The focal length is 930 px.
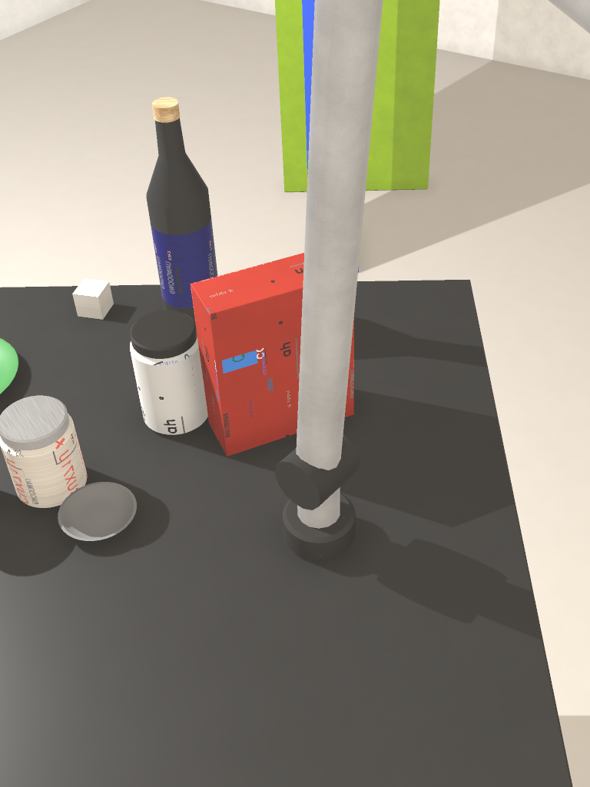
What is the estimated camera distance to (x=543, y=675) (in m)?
0.834

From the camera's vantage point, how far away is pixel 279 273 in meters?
0.975

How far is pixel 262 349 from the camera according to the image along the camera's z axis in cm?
98.0

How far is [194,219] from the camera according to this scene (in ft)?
3.699

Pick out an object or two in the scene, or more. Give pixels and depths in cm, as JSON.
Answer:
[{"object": "box", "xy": [253, 352], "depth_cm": 97.8}, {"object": "jar", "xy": [168, 372], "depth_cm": 101.7}]

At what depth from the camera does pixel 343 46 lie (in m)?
0.587

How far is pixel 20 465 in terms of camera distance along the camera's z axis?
959 mm

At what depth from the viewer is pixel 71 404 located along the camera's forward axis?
113.4 cm

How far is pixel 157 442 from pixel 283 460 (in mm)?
250

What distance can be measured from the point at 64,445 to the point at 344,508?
0.296 metres

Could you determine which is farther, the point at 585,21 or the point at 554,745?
the point at 554,745

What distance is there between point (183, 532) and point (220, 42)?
12.500 ft

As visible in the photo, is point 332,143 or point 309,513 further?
point 309,513

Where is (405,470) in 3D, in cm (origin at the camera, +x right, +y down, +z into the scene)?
(12.2, 8.5, 103.0)

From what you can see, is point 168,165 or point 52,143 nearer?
point 168,165

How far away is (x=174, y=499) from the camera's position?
1011 mm

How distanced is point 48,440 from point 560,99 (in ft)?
10.909

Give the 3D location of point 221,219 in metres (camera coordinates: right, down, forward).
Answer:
(-0.247, -0.587, 3.144)
